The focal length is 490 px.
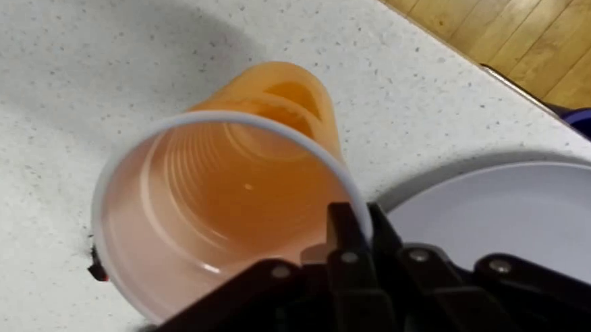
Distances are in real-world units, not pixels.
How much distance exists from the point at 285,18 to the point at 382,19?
0.183 ft

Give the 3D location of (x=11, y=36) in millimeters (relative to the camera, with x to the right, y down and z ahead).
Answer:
(-170, -77, 287)

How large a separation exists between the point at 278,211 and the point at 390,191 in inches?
5.82

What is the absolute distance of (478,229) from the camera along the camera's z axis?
0.360 m

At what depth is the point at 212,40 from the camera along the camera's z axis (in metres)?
0.293

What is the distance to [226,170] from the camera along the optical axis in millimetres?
222

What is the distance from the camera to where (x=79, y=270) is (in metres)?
0.372

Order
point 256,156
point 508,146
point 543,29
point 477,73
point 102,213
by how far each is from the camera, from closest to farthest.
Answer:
point 102,213
point 256,156
point 477,73
point 508,146
point 543,29

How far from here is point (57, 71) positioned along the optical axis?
29.8 centimetres

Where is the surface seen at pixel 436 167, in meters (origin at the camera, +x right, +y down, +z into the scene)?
(0.095, 0.001, 0.340)

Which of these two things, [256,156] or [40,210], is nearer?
[256,156]

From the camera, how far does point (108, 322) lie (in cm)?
39.9

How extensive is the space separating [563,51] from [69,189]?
47.46 inches

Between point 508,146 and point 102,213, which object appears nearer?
point 102,213

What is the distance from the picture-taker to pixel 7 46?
0.290 metres

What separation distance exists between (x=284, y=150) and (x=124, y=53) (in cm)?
12.9

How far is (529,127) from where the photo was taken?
0.328 metres

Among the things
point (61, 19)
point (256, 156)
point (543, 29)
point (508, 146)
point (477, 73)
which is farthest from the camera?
point (543, 29)

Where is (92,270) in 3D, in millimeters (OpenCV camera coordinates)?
(-144, 75, 340)

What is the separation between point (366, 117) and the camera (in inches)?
12.60

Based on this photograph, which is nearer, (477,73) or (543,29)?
(477,73)

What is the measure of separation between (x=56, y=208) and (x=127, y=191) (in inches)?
8.03
